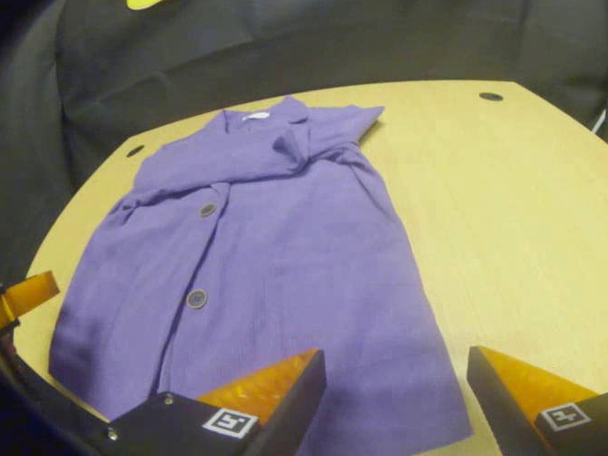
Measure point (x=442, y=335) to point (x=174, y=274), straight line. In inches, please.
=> 10.2 inches
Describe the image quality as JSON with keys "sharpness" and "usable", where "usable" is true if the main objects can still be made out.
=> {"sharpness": "slightly soft", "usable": true}
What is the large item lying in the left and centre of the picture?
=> A purple buttoned garment
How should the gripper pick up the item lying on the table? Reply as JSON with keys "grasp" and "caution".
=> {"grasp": "pinch a fold or edge of the fabric", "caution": "avoid snagging the buttons and lift slowly so the cloth does not bunch up"}
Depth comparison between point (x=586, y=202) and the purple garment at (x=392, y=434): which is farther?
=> Point (x=586, y=202)
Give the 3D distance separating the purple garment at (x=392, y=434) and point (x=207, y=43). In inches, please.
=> 33.3 inches
